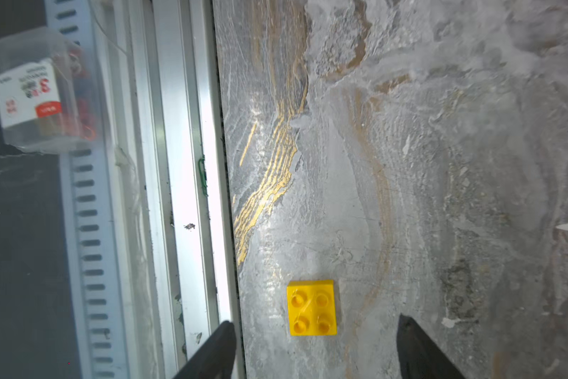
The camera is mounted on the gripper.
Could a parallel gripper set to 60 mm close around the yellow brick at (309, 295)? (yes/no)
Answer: yes
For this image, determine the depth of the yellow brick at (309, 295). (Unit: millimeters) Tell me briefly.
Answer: Approximately 156 mm.
